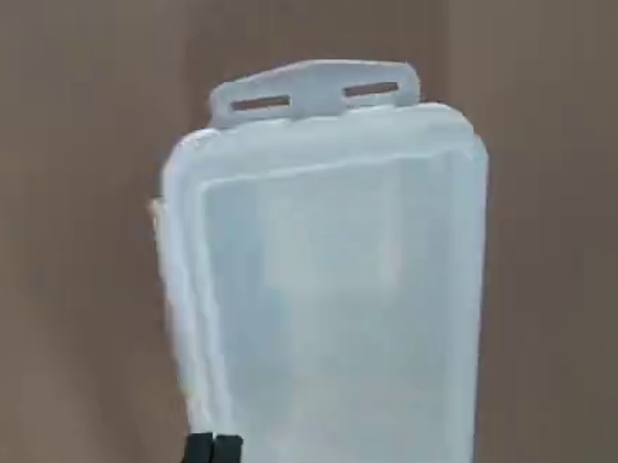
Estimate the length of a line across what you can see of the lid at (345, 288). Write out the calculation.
Real size ≈ 16.5 cm
Edge pixels: (166, 288), (479, 288)
Size in pixels = 479 - 166 = 313 px
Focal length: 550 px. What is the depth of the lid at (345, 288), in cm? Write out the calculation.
Distance from the camera = focal length × real size / size in pixels = 550 × 16.5 / 313 = 29.0 cm
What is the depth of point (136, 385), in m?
0.45
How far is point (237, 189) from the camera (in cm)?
26.4
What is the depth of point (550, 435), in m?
0.46
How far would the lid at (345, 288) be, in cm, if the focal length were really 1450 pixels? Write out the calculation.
Distance from the camera = focal length × real size / size in pixels = 1450 × 16.5 / 313 = 76.4 cm
